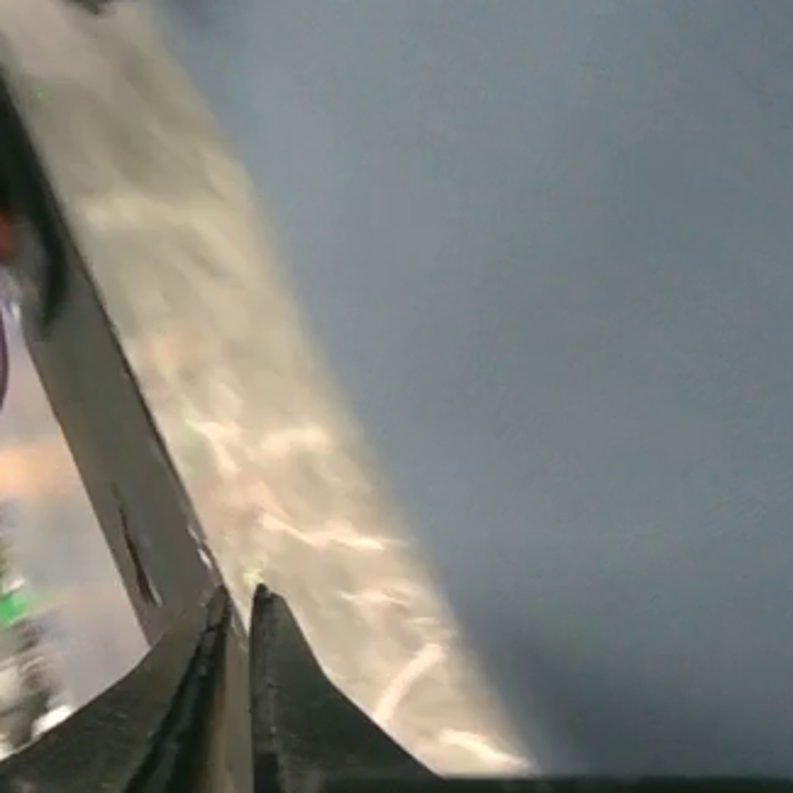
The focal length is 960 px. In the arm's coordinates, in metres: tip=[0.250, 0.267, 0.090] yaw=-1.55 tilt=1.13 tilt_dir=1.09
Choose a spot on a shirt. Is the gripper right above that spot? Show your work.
Shirt: at (645, 281)
Going straight down, the gripper lands at: (546, 530)
Offset right in the image: about 0.017 m
Offset up in the image: about 0.049 m
Image right, in the arm's axes = (cos(yaw), sin(yaw)) = (cos(-1.55), sin(-1.55)) = (0.021, -1.000)
Image up, in the arm's axes = (-sin(yaw), cos(yaw)) = (1.000, 0.021)
Move = offset right * image right + offset up * image up = 0.017 * (0.021, -1.000) + 0.049 * (1.000, 0.021) = (0.049, -0.016) m
Target = tip + move = (0.250, 0.267) + (0.049, -0.016) = (0.299, 0.251) m
Length of the move = sqrt(0.049^2 + (-0.016)^2) = 0.052 m
Lined up (within 0.02 m)? 0.052 >= 0.02, so no
